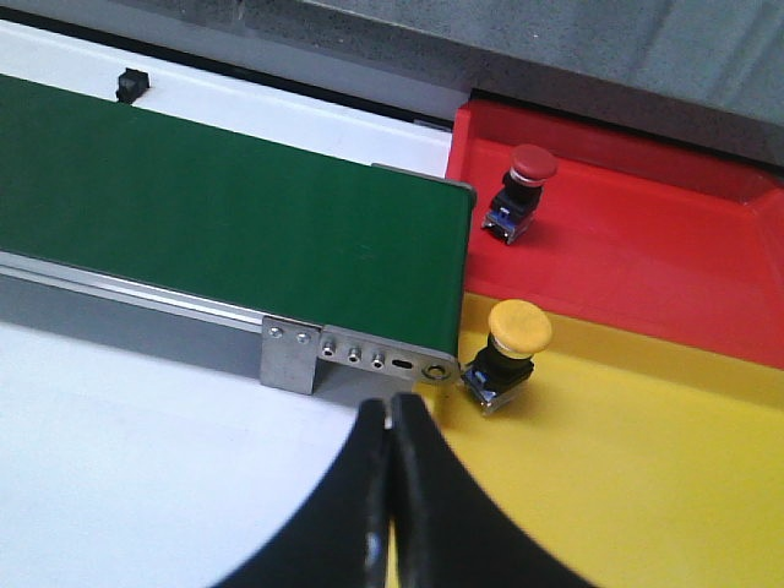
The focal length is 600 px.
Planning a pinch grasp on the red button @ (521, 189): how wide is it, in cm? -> 3 cm
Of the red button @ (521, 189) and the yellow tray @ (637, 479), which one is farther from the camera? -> The red button
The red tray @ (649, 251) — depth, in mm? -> 528 mm
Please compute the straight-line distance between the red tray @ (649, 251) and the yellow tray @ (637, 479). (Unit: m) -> 0.22 m
